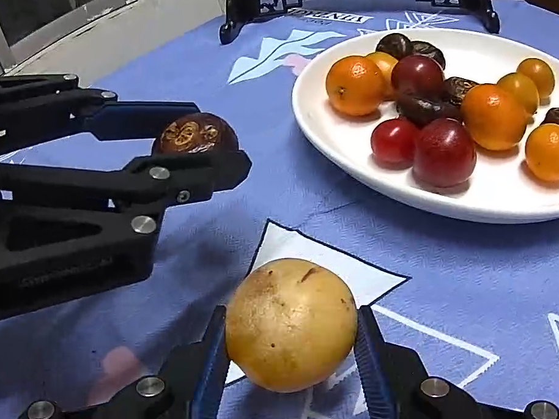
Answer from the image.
Q1. Tell me how wide the yellow round fruit at pixel <290, 325> is. Use cm. Answer in a sentence.
A1. To grasp the yellow round fruit at pixel <290, 325>, the gripper must open about 3.9 cm.

